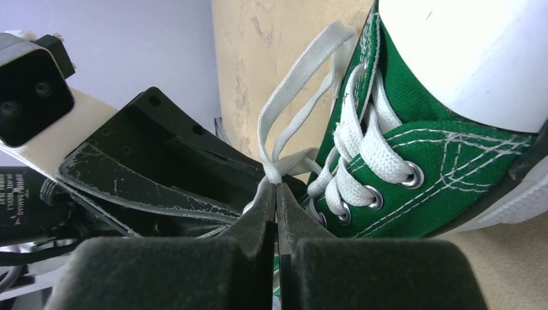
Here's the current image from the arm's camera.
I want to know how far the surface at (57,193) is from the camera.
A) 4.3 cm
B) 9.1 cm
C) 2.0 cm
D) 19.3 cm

D

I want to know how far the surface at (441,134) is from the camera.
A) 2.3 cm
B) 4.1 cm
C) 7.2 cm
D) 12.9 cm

C

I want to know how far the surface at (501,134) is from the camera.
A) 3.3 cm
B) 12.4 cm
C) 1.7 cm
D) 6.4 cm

D

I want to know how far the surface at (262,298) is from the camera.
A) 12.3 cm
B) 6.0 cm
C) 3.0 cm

B

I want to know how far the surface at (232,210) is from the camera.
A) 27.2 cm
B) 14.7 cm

B

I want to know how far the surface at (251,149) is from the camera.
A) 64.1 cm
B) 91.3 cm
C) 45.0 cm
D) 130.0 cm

C

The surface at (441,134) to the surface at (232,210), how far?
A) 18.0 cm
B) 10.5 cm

B

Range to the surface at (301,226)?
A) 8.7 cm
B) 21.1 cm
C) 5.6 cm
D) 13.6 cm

A

